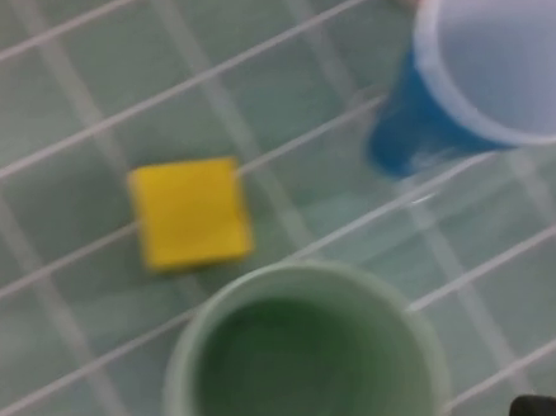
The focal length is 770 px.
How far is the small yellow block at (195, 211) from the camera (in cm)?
27.7
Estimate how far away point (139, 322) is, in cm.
30.6
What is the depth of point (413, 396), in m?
0.240
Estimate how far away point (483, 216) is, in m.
0.330
